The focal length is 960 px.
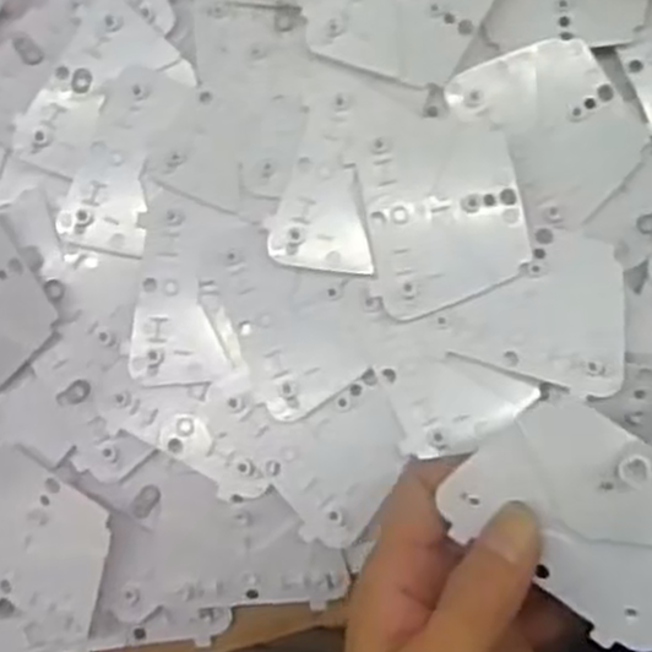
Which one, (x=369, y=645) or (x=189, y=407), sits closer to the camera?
(x=369, y=645)

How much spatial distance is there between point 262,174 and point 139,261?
0.067 m

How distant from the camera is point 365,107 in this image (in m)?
0.405

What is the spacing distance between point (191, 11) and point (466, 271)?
171 millimetres

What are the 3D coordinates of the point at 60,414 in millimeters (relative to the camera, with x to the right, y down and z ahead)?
(-118, 38, 420)

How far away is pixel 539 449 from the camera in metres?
0.338

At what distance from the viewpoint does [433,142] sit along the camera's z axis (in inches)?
15.94

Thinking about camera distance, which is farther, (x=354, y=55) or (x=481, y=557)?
(x=354, y=55)

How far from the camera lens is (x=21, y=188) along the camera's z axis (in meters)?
0.413

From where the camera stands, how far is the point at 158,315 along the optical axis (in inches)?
16.18

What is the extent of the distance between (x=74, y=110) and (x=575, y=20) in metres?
0.226

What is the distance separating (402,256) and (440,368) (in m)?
0.048

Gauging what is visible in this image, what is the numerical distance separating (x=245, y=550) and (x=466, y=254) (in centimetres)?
15.8

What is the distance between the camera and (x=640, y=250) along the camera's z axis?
431 millimetres

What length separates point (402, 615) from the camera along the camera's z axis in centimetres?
34.4

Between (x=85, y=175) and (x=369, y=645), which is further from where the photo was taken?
(x=85, y=175)

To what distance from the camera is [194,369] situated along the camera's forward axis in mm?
408

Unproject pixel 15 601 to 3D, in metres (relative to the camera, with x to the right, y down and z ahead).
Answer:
(-0.137, 0.120, 0.426)

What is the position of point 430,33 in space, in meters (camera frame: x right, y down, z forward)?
(0.045, -0.127, 0.408)

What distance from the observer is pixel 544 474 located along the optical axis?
33.9 centimetres

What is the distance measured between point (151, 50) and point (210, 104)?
3.7 centimetres
